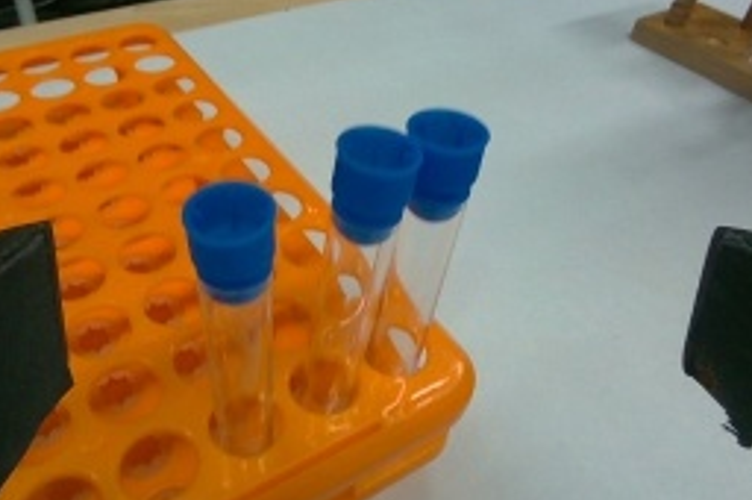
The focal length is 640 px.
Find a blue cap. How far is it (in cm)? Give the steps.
Location: (377, 154)
Edges: (368, 243), (381, 127)
Apparent span = √((381 - 368)² + (243 - 127)²) = 117 px
Physical span ≈ 2.3 cm
Depth = focal length × physical span / apparent span = 640 × 2.3 / 117 = 12.6 cm
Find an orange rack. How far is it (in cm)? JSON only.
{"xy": [74, 130], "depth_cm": 24.4}
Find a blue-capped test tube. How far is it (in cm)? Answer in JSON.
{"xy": [230, 210], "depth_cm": 11.1}
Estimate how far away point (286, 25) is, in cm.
42.6
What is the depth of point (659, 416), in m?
0.217
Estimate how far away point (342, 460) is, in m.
0.153
